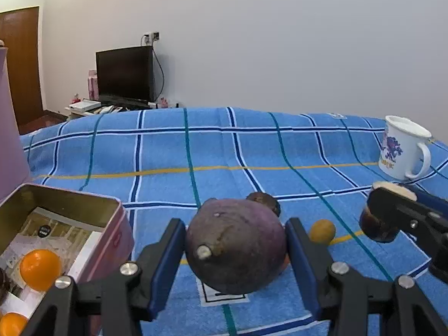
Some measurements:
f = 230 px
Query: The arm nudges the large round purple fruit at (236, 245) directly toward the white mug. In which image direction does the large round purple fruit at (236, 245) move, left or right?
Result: right
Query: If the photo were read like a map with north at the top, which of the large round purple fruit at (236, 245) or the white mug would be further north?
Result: the white mug
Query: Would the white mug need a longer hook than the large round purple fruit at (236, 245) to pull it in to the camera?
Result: yes
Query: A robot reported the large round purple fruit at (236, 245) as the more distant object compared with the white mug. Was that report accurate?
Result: no
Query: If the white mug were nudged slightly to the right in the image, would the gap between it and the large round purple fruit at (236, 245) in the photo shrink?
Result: no
